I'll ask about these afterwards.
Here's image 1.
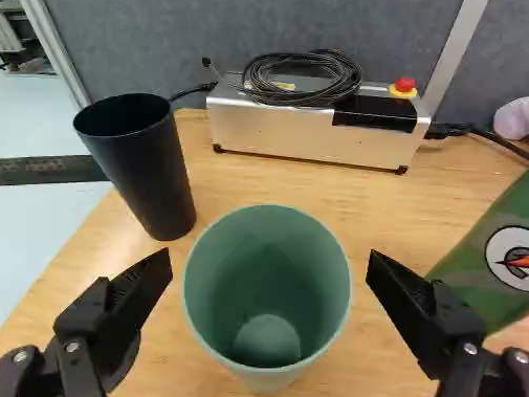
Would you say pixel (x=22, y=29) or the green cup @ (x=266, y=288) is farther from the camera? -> pixel (x=22, y=29)
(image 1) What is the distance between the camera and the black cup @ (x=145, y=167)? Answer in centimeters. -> ~24.4 cm
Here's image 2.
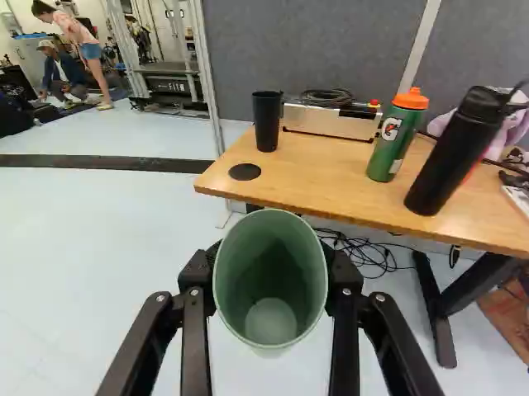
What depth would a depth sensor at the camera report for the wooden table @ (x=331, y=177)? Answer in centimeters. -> ~54.5 cm
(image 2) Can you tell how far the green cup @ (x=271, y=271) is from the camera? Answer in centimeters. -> ~20.3 cm
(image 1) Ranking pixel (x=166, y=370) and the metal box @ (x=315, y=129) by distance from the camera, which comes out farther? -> the metal box @ (x=315, y=129)
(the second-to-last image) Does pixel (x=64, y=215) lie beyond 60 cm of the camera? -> yes
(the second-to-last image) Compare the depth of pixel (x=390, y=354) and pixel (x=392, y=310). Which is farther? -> pixel (x=390, y=354)
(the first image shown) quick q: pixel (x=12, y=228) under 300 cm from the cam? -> yes
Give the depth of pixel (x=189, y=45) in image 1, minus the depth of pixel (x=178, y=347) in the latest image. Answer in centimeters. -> -27.2 cm
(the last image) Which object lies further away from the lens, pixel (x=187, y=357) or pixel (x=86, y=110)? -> pixel (x=86, y=110)
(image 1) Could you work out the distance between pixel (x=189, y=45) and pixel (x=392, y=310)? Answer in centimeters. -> ~61.2 cm
